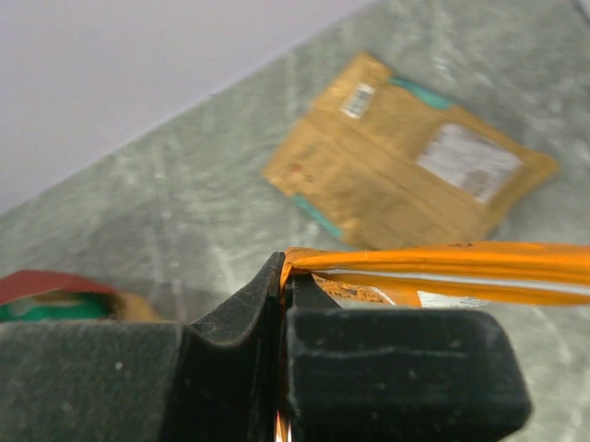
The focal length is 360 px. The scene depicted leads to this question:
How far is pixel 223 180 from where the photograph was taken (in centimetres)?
55.0

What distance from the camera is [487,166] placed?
0.376 meters

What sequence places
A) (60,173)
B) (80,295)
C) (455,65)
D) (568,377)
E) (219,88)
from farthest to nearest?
(60,173) → (219,88) → (80,295) → (455,65) → (568,377)

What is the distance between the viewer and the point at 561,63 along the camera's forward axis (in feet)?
1.317

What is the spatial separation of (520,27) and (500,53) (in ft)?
0.126

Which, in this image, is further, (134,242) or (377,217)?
(134,242)

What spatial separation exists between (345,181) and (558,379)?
11.86 inches

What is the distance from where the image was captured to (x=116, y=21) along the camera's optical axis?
17.33 inches

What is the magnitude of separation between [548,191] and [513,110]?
0.335 ft

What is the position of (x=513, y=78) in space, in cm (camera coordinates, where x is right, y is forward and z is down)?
(24.7, 41.8, -16.3)

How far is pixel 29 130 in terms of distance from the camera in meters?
0.569

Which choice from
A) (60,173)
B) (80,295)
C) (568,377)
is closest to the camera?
(568,377)

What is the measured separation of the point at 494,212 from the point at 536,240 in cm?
5.7

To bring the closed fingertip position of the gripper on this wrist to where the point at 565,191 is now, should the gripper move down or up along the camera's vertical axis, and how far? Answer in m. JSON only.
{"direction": "up", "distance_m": 0.045}

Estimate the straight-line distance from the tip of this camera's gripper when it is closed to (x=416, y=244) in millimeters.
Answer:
265

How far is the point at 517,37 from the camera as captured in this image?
42.5 centimetres

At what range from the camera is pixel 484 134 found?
0.387 meters

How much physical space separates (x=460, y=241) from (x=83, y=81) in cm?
54.0

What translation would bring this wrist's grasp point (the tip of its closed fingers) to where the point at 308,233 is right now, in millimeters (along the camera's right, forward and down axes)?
(12, 330, 3)

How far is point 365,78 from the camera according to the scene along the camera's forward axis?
1.537ft

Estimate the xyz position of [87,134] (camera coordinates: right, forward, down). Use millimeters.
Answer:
(-366, 612, -142)

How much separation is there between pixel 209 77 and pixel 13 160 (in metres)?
0.382

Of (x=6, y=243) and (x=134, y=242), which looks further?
(x=6, y=243)

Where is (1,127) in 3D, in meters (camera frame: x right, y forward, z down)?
(-0.460, 0.549, -0.139)

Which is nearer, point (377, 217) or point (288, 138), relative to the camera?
point (377, 217)

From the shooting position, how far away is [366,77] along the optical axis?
1.535 ft

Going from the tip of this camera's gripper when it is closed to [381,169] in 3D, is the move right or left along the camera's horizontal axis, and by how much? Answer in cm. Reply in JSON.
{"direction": "right", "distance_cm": 9.8}
